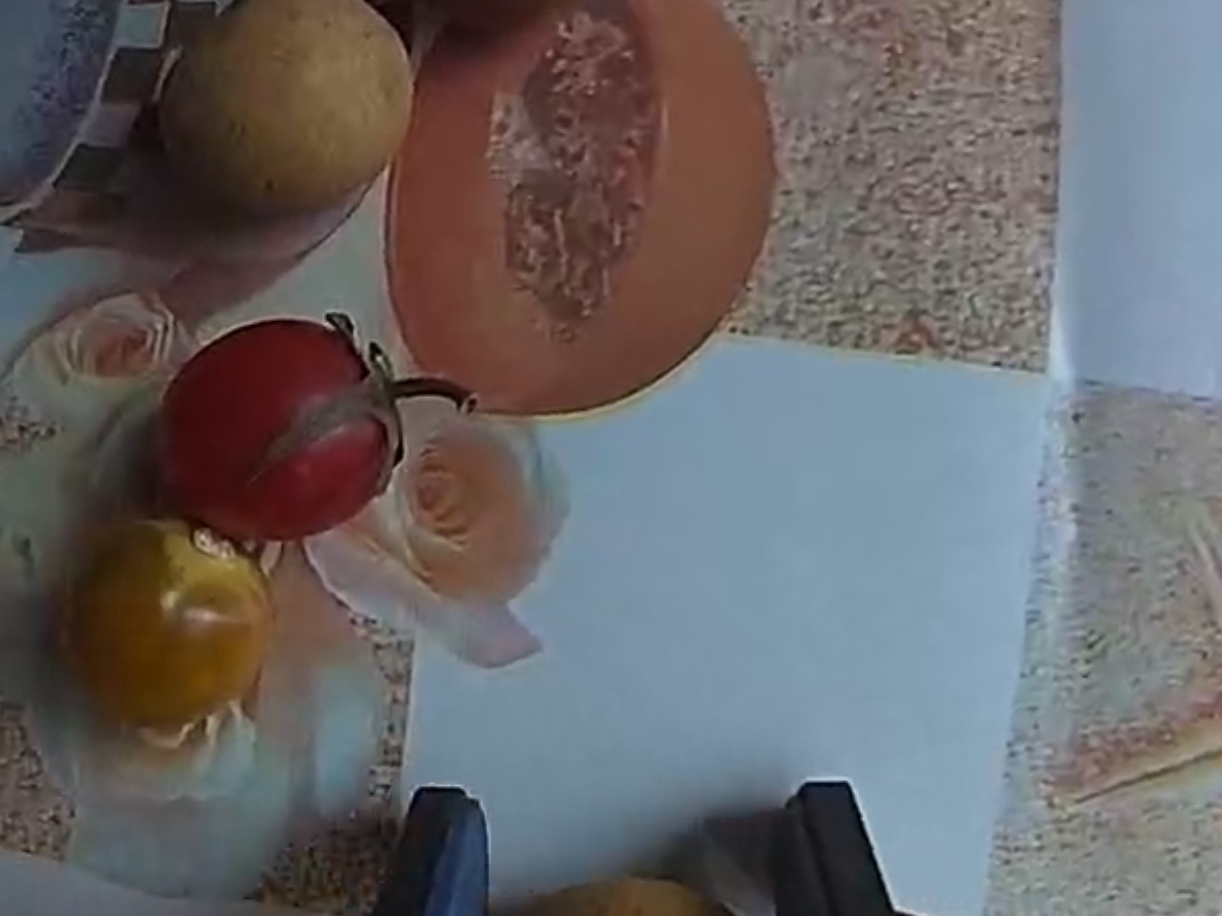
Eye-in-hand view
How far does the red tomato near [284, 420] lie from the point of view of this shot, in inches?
4.5 in.

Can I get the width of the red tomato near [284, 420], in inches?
0.9 in.

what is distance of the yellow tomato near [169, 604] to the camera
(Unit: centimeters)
11.5 cm.

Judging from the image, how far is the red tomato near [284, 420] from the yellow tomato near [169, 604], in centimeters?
2.1 cm.

